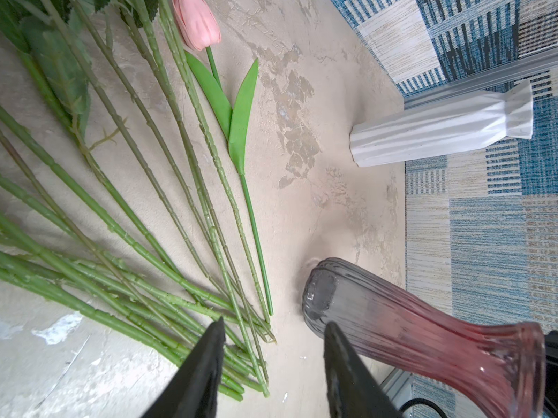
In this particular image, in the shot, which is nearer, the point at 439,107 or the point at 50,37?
the point at 50,37

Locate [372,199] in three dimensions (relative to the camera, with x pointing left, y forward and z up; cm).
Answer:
(-21.0, 52.7, 2.1)

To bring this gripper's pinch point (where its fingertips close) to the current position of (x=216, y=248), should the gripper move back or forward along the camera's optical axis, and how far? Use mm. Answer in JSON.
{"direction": "forward", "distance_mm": 123}

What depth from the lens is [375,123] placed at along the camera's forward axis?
42.7 cm

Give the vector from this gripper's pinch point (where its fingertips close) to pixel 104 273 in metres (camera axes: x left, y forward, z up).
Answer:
(0.119, 0.064, 0.007)

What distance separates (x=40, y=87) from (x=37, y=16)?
3.8cm

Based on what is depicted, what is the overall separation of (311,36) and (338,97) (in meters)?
0.105

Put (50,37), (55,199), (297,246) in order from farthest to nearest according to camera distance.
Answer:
(297,246) → (55,199) → (50,37)

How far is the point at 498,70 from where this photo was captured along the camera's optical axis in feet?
1.966

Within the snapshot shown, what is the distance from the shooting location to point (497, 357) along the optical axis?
21.5 centimetres

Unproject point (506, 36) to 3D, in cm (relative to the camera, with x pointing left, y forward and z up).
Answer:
(-50.4, 51.4, 35.9)

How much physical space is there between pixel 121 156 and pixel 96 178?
24 millimetres

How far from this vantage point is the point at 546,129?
54.9 cm

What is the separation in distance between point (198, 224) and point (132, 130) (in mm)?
93

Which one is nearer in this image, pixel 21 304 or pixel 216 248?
pixel 21 304

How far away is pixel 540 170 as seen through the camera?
550 millimetres

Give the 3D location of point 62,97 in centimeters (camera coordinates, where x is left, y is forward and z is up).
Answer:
(13.8, 14.6, 6.7)

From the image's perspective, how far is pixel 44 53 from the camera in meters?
0.135

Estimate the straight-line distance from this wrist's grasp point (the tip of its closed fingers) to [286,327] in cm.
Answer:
23.7

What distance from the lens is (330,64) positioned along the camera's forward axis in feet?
1.338

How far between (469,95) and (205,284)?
42.8 centimetres

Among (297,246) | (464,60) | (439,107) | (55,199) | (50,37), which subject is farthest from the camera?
(464,60)

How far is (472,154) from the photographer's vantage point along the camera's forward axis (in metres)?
0.643

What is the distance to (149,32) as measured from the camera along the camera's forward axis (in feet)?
0.545

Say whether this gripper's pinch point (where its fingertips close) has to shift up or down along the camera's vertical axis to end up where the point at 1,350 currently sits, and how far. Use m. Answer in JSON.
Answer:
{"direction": "down", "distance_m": 0.030}

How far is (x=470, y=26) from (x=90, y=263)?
0.747 meters

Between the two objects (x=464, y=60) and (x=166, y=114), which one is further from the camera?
(x=464, y=60)
